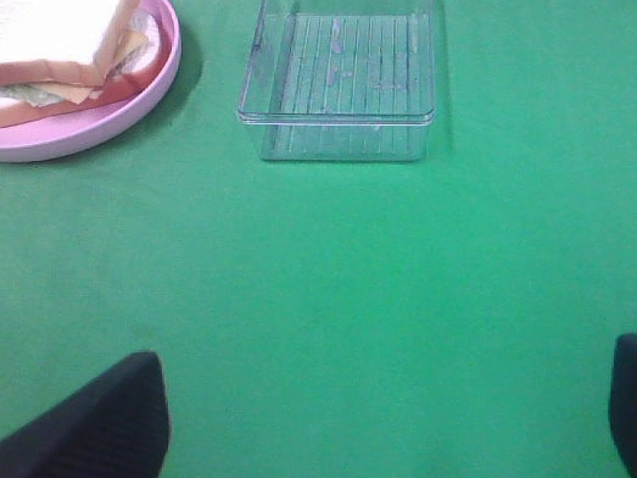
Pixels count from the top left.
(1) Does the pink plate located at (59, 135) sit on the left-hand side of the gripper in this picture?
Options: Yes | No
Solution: Yes
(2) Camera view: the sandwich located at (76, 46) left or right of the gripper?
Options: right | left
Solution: left
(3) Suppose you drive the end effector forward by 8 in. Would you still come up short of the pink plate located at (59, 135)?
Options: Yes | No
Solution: Yes
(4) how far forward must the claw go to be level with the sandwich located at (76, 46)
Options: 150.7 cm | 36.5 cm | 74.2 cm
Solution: 36.5 cm
